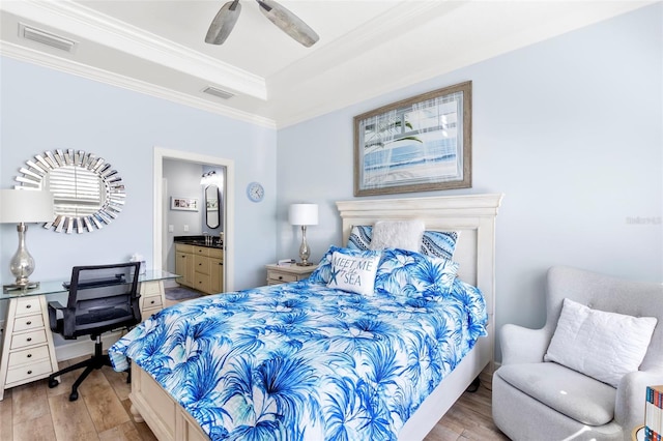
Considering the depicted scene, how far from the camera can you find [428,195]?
2900 millimetres

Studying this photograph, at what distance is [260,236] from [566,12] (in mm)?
3787

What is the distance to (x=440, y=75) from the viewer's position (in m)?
2.81

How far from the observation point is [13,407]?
2.10 m

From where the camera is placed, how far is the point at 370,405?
1.17 metres

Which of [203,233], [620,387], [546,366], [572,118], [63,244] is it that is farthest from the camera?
[203,233]

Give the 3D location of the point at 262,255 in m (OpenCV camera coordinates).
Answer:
(-0.97, 0.49, 4.35)

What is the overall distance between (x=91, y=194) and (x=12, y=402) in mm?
1709

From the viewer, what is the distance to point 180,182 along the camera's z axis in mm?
5957

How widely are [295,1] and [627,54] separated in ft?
7.35

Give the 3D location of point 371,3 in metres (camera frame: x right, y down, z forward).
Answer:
(0.30, -1.62, 2.31)

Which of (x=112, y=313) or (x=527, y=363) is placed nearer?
(x=527, y=363)

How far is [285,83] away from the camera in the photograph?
11.2ft

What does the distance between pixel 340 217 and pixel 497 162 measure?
178 centimetres

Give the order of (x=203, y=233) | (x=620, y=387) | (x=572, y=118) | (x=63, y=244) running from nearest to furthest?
(x=620, y=387) < (x=572, y=118) < (x=63, y=244) < (x=203, y=233)

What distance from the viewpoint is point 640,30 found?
1932mm

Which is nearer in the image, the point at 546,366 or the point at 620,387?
the point at 620,387

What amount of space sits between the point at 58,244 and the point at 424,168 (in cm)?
340

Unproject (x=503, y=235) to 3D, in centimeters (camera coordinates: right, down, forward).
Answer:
(136, 12, 245)

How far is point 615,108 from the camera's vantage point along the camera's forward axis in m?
2.00

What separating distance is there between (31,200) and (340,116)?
294 cm

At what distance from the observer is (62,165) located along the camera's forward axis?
279 cm

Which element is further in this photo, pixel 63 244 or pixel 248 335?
pixel 63 244
